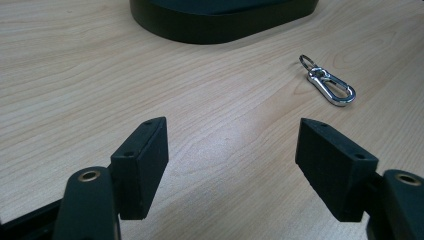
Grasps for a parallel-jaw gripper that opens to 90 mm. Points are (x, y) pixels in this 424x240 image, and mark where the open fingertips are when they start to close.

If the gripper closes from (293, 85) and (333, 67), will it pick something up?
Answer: Yes

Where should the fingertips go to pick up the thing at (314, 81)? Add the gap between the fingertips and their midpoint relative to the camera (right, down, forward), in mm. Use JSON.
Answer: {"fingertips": [[297, 88], [334, 72]], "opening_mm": 57, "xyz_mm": [101, -39, 208]}

